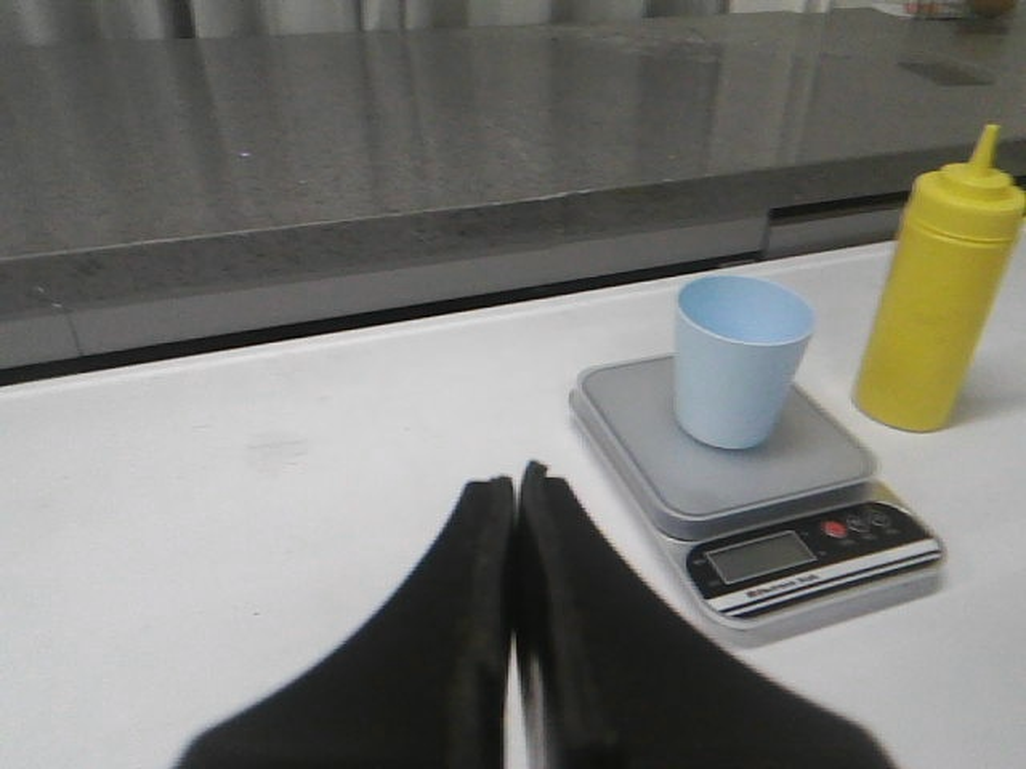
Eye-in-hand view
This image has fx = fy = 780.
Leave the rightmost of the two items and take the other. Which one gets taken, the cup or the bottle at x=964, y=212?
the cup
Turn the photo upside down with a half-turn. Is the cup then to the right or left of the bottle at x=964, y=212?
right
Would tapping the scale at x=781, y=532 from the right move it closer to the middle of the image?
yes
